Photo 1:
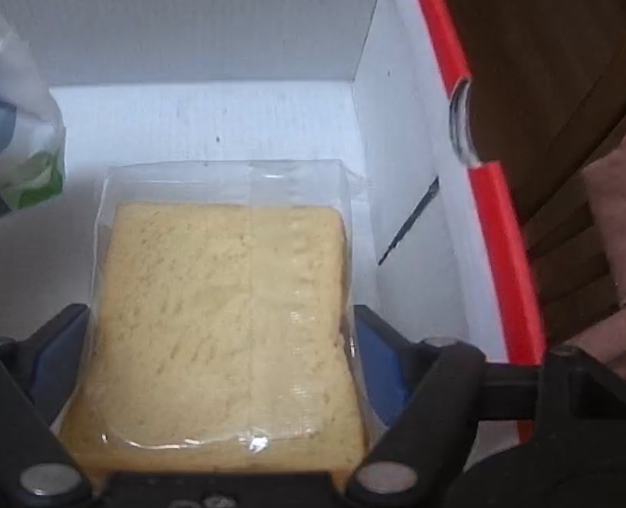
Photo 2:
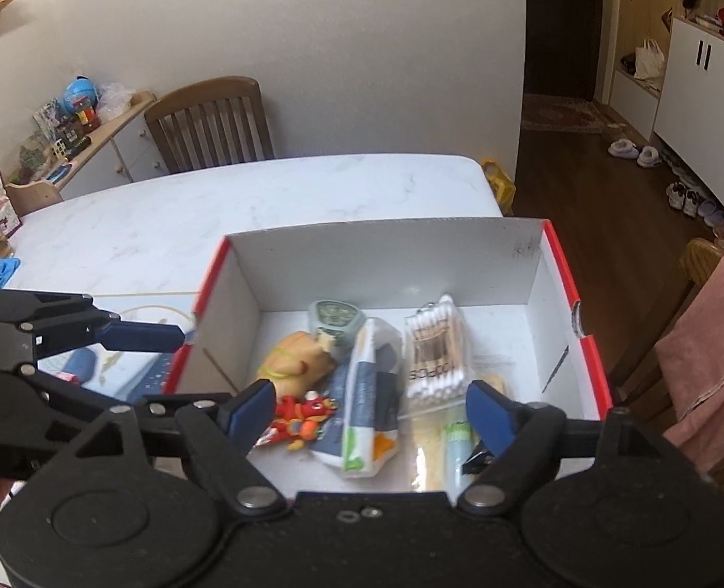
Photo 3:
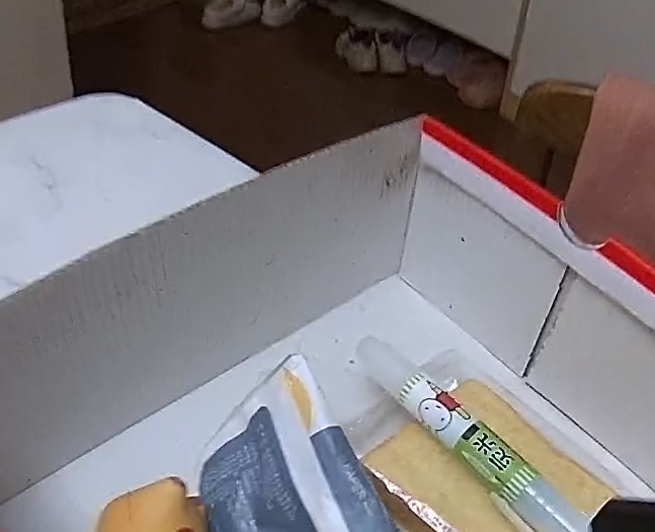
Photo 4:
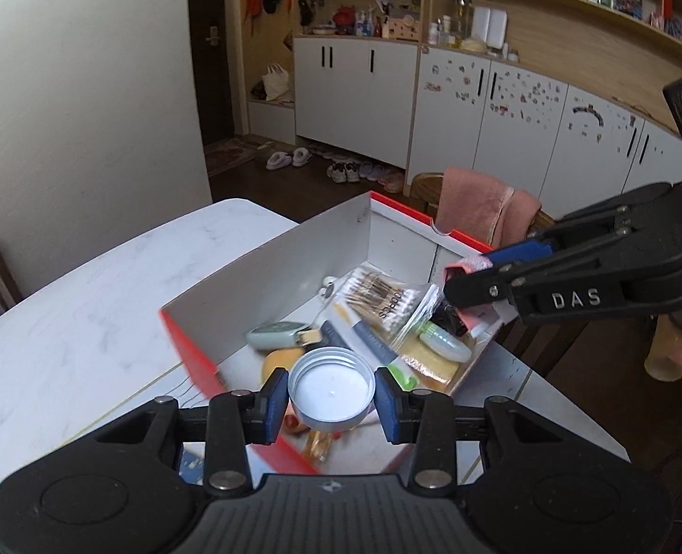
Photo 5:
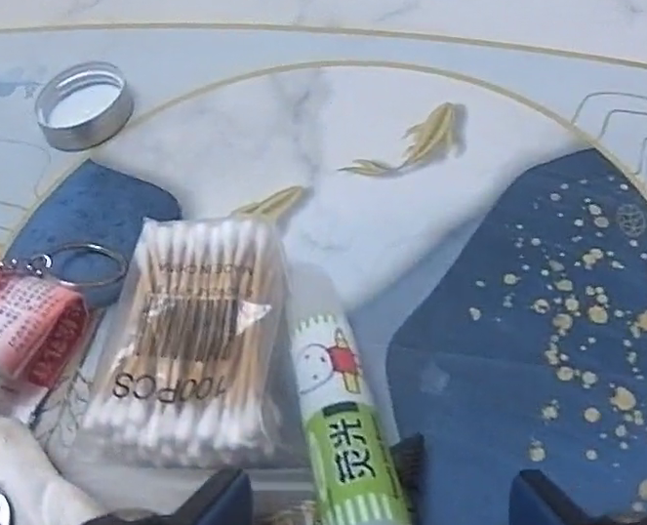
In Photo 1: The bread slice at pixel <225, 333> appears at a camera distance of 137 mm.
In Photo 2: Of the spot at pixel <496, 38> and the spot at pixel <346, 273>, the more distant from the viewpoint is the spot at pixel <496, 38>.
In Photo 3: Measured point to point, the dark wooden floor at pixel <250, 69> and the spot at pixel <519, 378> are 2025 mm apart.
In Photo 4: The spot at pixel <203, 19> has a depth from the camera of 2167 mm.
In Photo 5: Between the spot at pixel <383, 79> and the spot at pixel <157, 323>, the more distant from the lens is the spot at pixel <383, 79>.
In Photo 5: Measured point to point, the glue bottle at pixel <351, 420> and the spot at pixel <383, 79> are 165 mm apart.
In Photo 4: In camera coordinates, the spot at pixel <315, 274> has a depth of 413 mm.
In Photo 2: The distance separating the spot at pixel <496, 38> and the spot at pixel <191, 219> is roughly 1063 mm.
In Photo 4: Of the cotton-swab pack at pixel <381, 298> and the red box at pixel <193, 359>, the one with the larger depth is the cotton-swab pack.
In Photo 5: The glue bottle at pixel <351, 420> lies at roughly 164 mm from the camera.
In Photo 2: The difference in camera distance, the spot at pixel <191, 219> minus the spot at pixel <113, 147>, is -415 mm.
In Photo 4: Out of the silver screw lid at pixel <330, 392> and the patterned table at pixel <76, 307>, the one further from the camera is the patterned table.
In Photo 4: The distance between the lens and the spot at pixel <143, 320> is 394 mm.
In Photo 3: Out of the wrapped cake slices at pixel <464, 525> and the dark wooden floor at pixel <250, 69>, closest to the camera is the wrapped cake slices.
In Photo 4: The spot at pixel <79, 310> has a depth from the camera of 398 mm.
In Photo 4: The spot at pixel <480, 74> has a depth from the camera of 1482 mm.
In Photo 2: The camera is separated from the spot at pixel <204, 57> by 1045 mm.
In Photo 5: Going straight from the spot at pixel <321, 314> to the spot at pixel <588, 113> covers 143 mm.
